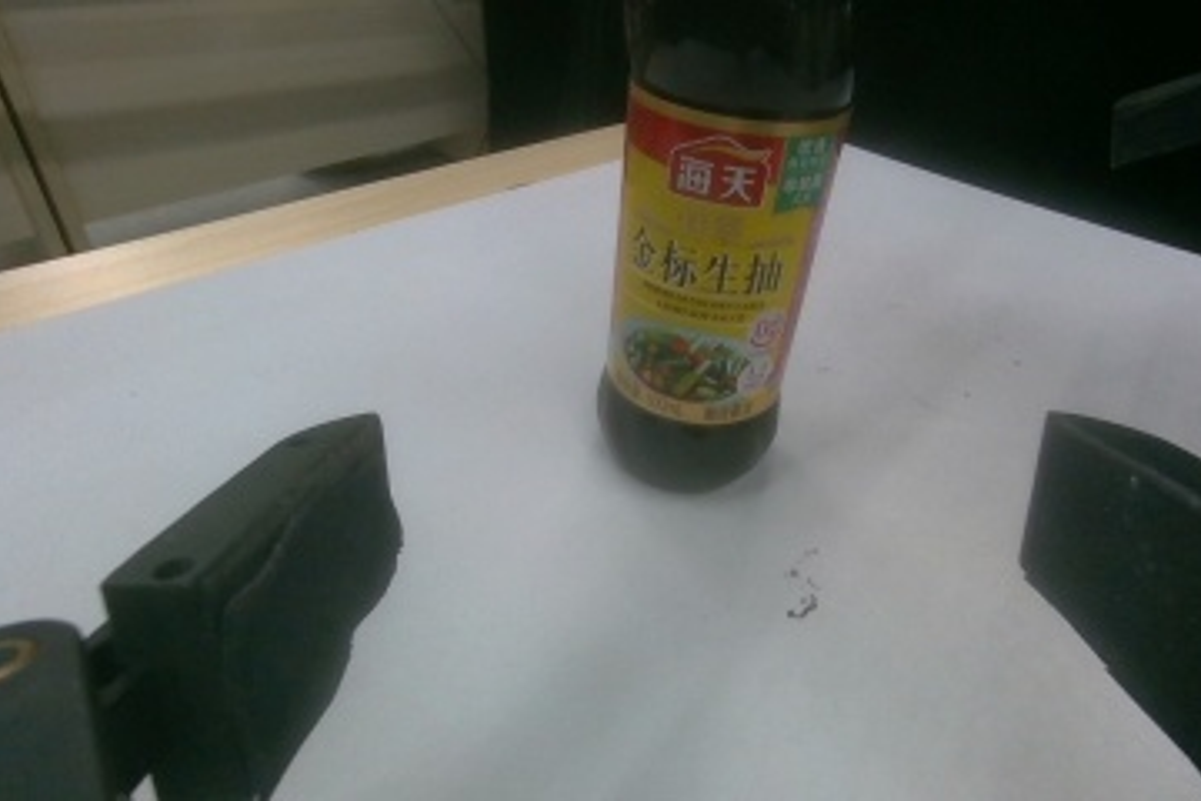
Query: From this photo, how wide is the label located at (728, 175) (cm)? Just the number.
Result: 5.5
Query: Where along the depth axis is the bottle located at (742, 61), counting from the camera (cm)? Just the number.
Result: 16.6
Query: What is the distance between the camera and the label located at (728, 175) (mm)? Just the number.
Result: 182
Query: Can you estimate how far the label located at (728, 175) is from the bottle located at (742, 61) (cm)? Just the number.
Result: 2.7
